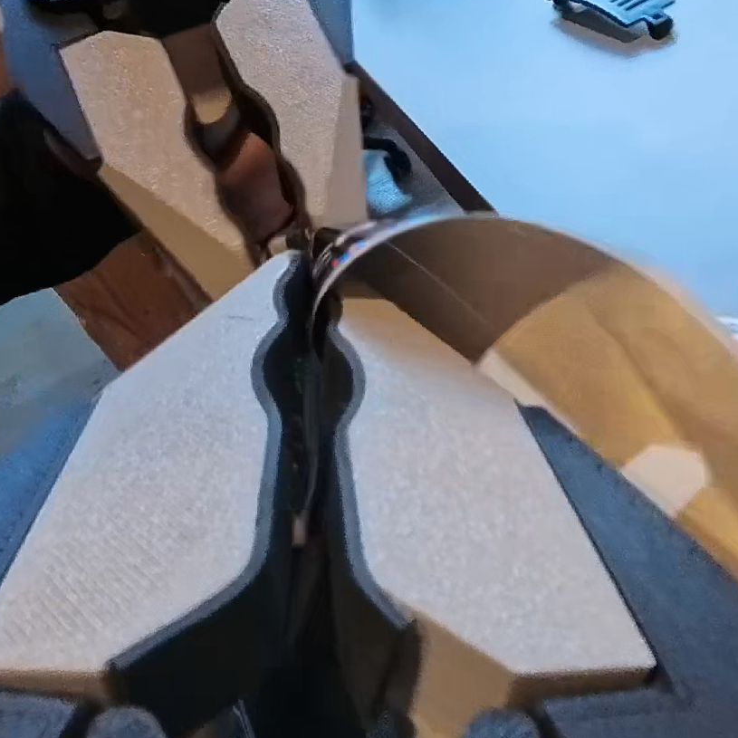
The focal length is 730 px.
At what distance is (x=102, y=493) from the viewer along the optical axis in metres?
0.081

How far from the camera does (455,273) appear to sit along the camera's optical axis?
114mm

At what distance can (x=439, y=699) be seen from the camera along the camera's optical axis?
7.1 centimetres

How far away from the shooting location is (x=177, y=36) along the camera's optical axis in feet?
0.663

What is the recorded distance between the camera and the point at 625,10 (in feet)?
1.131

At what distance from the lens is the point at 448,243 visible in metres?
0.113

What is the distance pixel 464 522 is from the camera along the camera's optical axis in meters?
0.081

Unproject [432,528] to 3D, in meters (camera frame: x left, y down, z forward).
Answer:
(-0.006, 0.017, 0.080)

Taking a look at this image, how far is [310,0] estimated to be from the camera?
0.185 meters

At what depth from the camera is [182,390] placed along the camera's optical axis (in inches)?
3.80

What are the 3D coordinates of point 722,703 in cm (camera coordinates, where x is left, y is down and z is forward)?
(-3.0, 2.8, 6.7)
